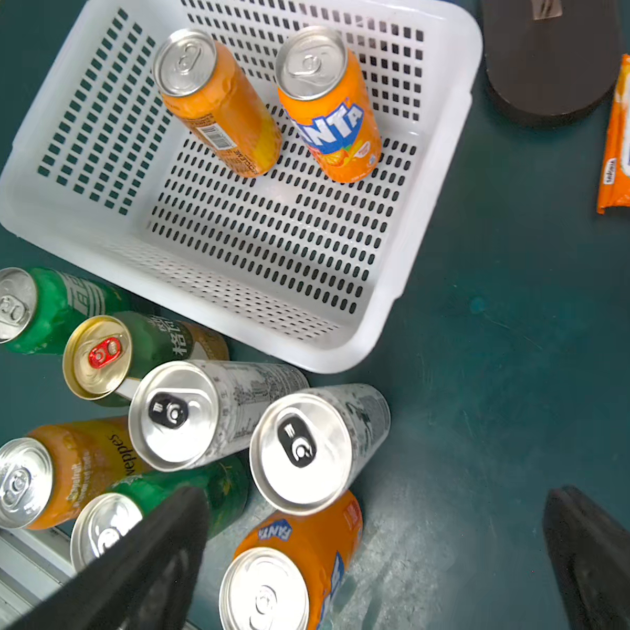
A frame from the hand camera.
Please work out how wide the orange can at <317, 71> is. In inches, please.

2.4 in

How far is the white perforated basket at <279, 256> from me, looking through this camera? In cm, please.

36.2 cm

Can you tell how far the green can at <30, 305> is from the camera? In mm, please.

264 mm

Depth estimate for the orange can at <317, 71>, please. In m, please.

0.252 m

